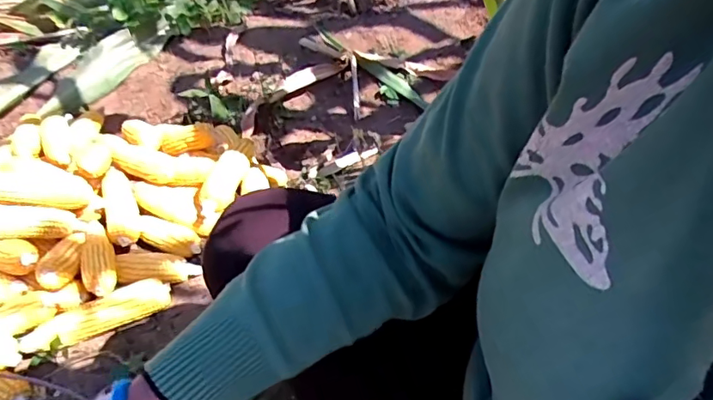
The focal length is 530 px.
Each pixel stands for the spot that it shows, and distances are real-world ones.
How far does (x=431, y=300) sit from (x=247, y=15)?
137.8 centimetres

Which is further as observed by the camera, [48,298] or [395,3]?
[395,3]

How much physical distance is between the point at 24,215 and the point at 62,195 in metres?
0.063

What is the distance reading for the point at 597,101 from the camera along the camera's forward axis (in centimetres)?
21.2

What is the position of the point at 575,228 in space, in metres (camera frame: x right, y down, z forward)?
(0.090, 0.012, 0.217)

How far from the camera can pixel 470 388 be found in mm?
337

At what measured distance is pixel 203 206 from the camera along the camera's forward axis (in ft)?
2.970

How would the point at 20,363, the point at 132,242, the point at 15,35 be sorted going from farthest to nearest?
the point at 15,35, the point at 132,242, the point at 20,363

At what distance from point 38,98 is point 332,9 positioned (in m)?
0.782

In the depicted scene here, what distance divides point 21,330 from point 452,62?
1.043 metres

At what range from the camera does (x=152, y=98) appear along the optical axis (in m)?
1.346

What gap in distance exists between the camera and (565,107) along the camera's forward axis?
21.6 cm

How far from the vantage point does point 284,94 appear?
1.258 meters

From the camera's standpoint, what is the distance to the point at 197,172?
3.141ft

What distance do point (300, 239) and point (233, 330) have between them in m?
0.069

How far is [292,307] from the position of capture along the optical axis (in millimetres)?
328

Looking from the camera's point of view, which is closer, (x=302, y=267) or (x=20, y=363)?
(x=302, y=267)

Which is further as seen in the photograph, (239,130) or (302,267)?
(239,130)

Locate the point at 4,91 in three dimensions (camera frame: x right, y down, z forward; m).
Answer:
(-0.832, -0.257, 1.253)

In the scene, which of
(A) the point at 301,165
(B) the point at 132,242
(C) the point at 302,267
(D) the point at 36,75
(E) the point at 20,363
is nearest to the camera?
(C) the point at 302,267

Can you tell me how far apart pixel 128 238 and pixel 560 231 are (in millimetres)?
814

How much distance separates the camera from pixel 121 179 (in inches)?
37.87

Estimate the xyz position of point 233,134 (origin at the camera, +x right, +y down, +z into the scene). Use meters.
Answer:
(-0.280, -0.149, 1.202)
